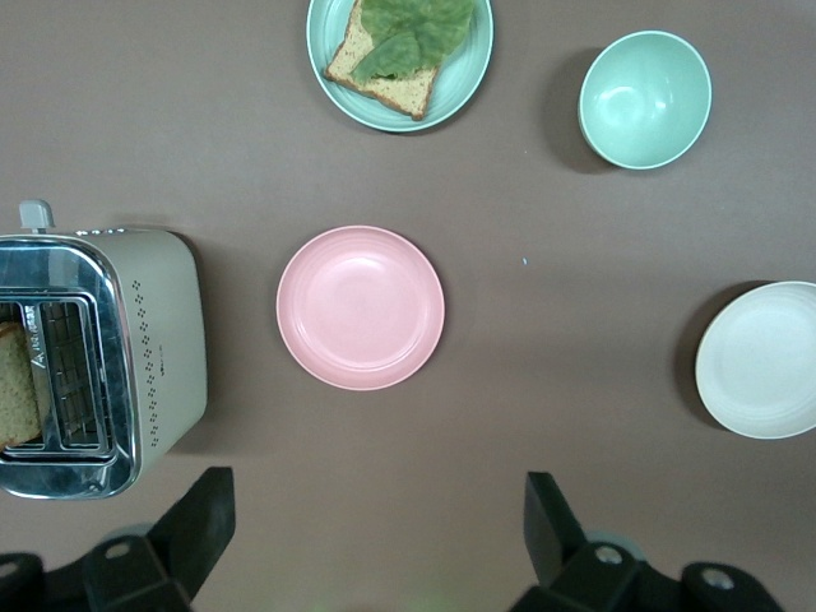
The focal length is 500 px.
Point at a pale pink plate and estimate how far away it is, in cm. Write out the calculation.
Pixel: (362, 309)
Edge pixels: (276, 308), (444, 308)
Size in pixels = 444 - 276 = 168 px
Physical size ≈ 20.1 cm
Depth = focal length × physical size / size in pixels = 500 × 20.1 / 168 = 59.8 cm
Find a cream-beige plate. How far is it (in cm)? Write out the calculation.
Pixel: (761, 360)
Edge pixels: (755, 288), (755, 437)
Size in pixels = 437 - 288 = 149 px
Physical size ≈ 18.6 cm
Depth = focal length × physical size / size in pixels = 500 × 18.6 / 149 = 62.4 cm
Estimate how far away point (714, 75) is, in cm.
54.7
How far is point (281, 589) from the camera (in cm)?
68.6
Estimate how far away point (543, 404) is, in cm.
62.7
